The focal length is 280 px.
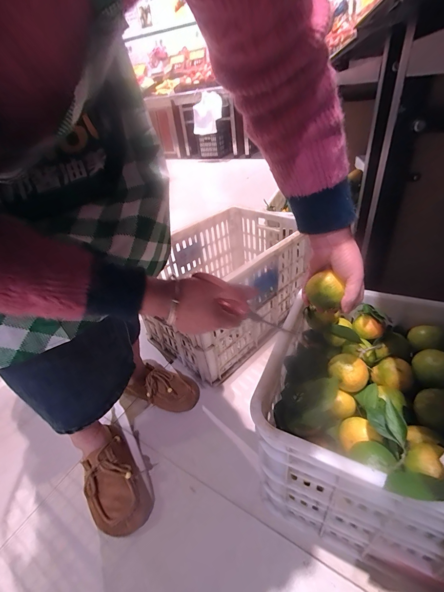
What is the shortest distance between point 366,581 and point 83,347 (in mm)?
572

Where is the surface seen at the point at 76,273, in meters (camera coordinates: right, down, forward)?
(-0.151, -0.023, 0.288)

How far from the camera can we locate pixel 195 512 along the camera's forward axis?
52.5 cm

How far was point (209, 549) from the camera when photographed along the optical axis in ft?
1.59

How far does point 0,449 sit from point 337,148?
92.7cm

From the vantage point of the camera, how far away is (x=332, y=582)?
1.397 feet

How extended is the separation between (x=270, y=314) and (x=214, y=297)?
0.53 meters

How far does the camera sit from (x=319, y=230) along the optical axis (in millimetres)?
383

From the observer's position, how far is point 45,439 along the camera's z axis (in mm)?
672

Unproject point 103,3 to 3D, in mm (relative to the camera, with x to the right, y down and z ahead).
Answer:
(-72, -178, 168)

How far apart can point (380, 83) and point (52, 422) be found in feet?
2.86

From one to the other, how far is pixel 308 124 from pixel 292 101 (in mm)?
31

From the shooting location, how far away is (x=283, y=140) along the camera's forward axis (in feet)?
1.03

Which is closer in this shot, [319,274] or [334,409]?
[319,274]

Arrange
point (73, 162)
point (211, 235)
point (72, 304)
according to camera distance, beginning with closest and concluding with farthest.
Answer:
point (72, 304) < point (73, 162) < point (211, 235)

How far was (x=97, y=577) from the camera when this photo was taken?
460mm

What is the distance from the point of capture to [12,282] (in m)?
0.26

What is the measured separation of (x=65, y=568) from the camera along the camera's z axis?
475 millimetres

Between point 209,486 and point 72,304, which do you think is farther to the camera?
point 209,486

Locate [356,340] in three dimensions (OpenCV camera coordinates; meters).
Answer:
(0.245, 0.081, 0.501)

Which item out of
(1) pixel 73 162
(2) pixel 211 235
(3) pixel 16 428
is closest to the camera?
(1) pixel 73 162

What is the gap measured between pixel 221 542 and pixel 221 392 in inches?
11.74

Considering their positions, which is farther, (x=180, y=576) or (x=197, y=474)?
(x=197, y=474)
